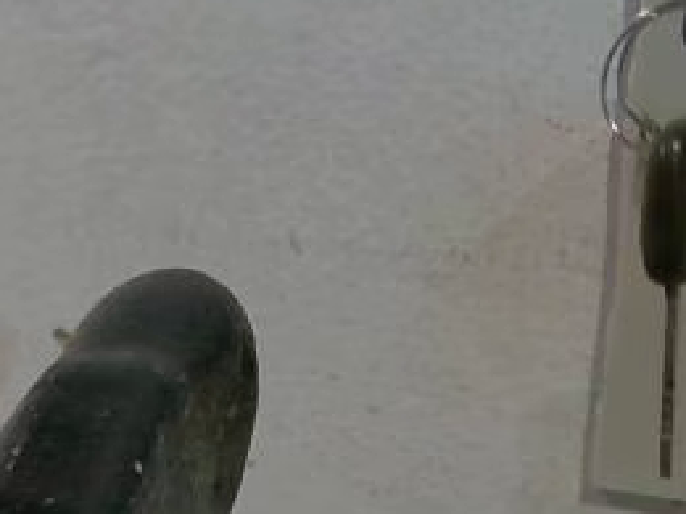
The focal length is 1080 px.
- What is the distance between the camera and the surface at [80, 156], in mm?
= 354
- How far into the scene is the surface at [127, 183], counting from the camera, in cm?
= 35.0
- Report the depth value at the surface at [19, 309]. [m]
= 0.377
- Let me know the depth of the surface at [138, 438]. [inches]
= 2.8
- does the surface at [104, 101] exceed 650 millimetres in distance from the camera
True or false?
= false
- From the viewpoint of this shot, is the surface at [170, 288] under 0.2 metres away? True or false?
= true
